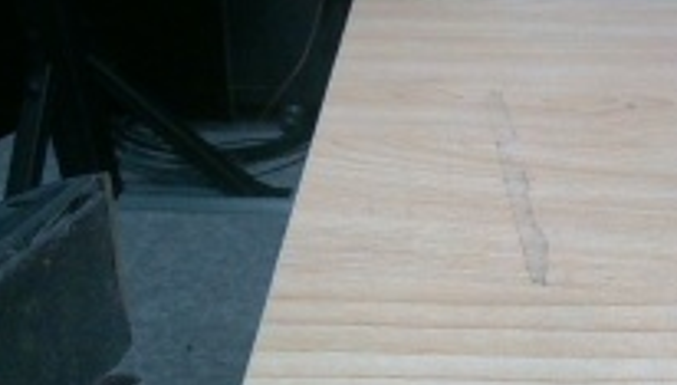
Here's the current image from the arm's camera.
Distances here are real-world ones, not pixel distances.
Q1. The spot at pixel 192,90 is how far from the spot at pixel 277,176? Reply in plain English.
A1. approx 26.6 cm

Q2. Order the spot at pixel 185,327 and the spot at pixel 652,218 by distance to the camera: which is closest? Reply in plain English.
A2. The spot at pixel 652,218 is the nearer one.

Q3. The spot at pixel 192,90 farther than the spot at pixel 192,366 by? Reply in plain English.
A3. Roughly 48.1 cm.

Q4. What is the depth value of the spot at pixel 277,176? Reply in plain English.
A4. The spot at pixel 277,176 sits about 149.6 cm away.

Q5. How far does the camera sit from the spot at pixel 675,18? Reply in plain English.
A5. It's roughly 41.8 cm from the lens.

